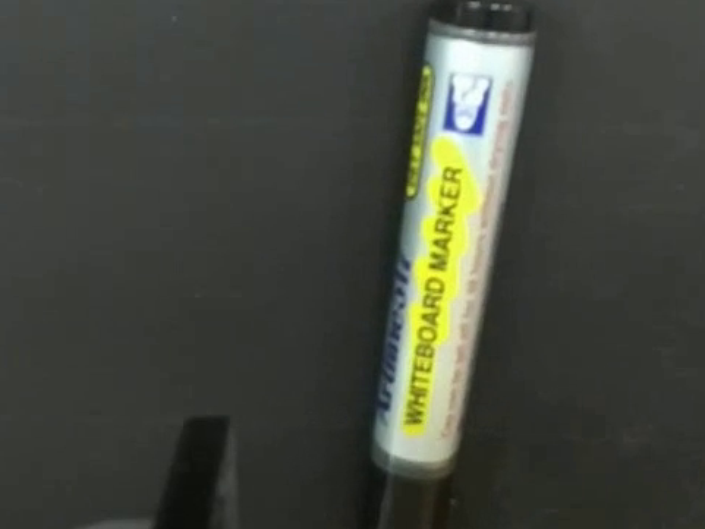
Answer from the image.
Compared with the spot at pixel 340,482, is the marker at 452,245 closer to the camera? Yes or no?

Yes.

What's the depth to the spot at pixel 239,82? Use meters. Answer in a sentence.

The spot at pixel 239,82 appears at a camera distance of 0.204 meters.

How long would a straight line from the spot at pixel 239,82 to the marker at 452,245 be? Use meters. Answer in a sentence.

The real-world distance between the spot at pixel 239,82 and the marker at 452,245 is approximately 0.050 meters.

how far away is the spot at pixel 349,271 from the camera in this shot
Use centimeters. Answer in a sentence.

The z-distance from the camera to the spot at pixel 349,271 is 21.8 centimeters.

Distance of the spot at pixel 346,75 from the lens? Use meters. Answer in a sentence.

The spot at pixel 346,75 lies at roughly 0.205 meters from the camera.

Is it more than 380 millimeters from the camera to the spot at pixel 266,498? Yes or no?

No.

